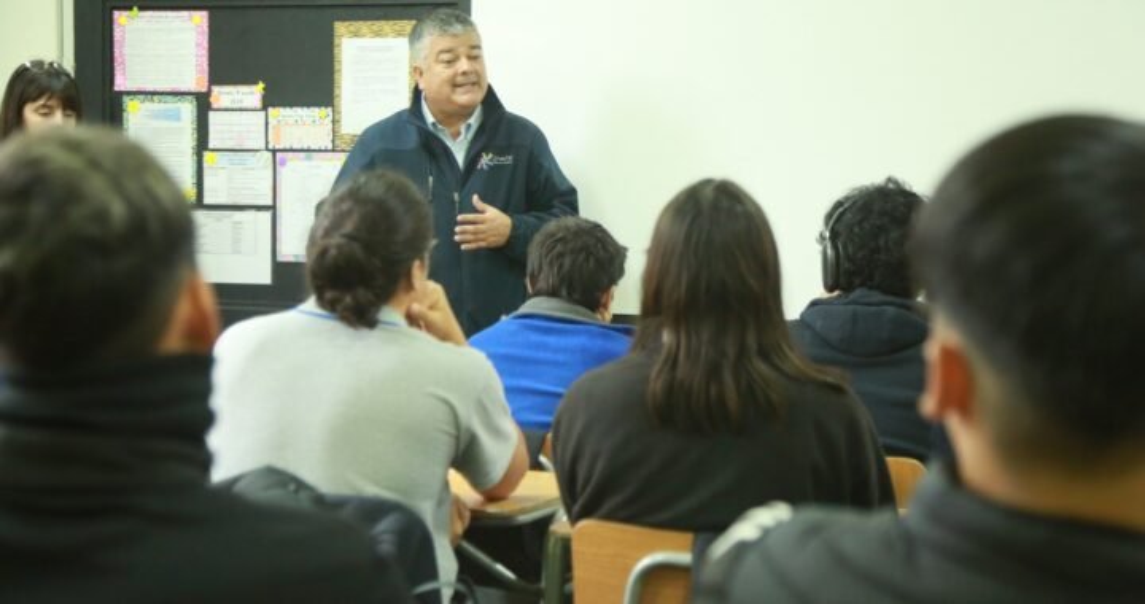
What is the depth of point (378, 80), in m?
5.164
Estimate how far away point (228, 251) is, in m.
5.418
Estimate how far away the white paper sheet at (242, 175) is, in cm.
539.1
